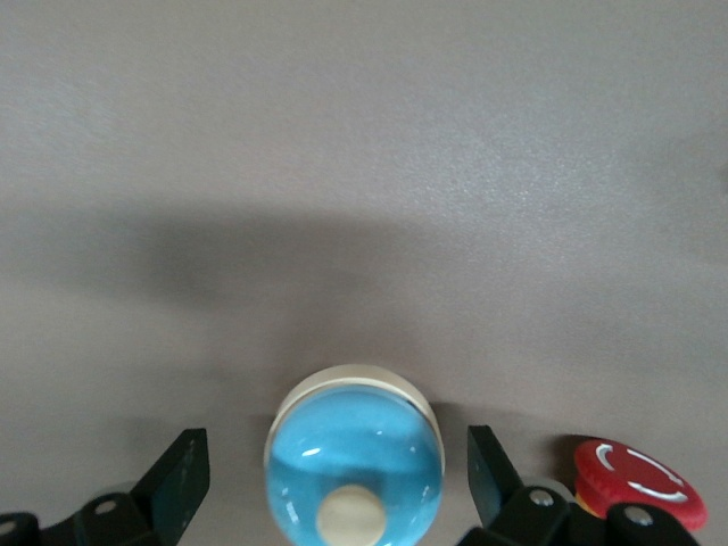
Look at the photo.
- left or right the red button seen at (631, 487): Right
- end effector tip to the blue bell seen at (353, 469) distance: 0.039 meters
